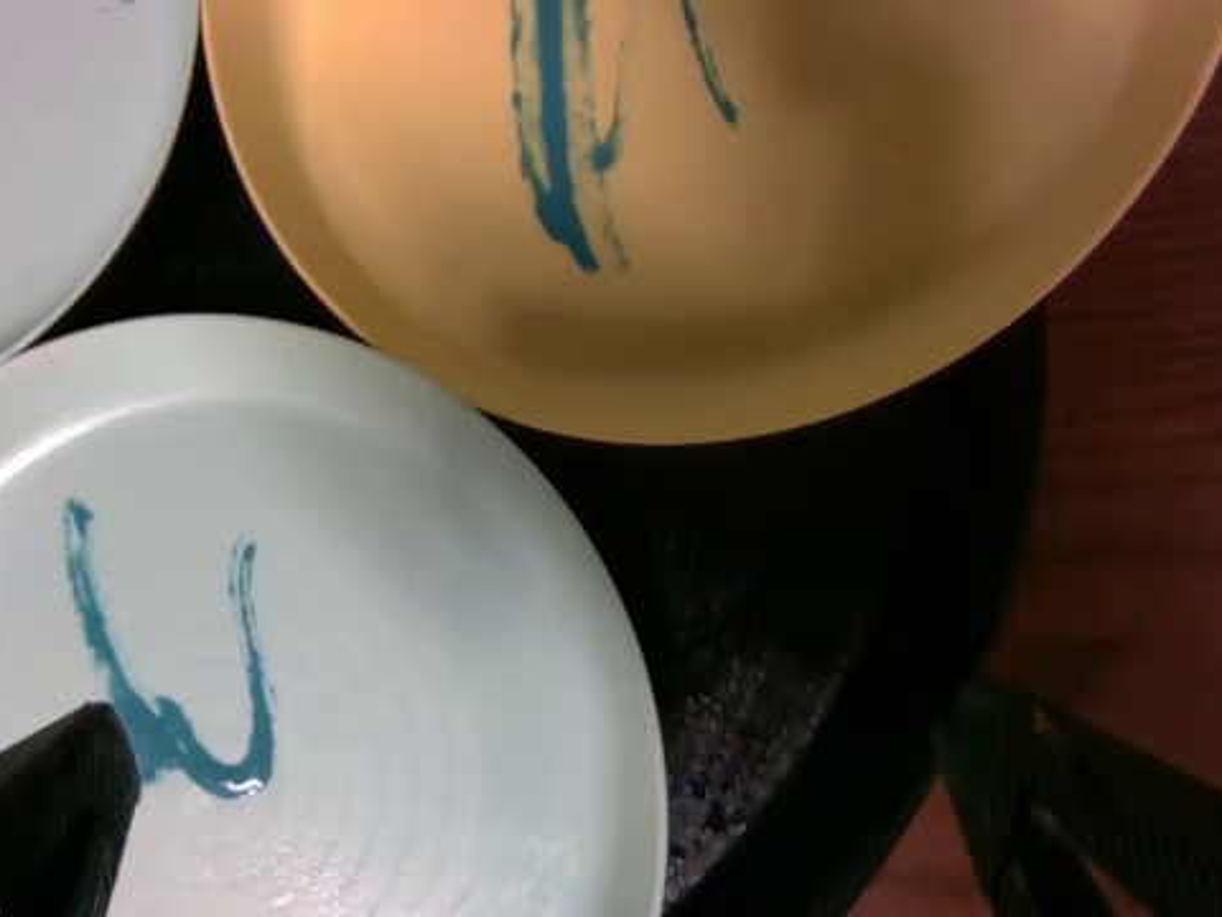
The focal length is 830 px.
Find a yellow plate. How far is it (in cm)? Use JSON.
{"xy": [678, 215], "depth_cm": 16.6}
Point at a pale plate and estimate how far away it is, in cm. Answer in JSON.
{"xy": [235, 434], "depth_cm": 17.6}
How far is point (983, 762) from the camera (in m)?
0.087
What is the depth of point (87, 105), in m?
0.178
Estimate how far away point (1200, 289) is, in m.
0.176
